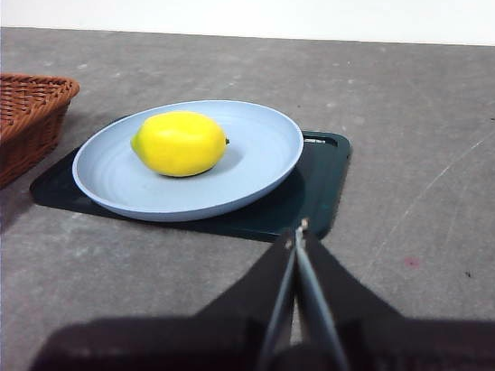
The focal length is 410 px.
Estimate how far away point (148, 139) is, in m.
0.335
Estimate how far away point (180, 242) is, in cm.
30.7
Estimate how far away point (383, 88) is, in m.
0.545
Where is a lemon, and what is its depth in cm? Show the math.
Location: (179, 142)
Edge pixels: (132, 147), (227, 140)
Apparent size = √((227 − 132)² + (147 − 140)²) = 95 px
Real size ≈ 7.9 cm
Depth = focal length × real size ÷ apparent size = 410 × 7.9 ÷ 95 = 34.1 cm
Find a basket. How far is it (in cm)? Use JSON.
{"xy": [28, 122], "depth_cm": 35.1}
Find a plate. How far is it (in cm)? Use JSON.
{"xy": [261, 171], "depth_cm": 36.4}
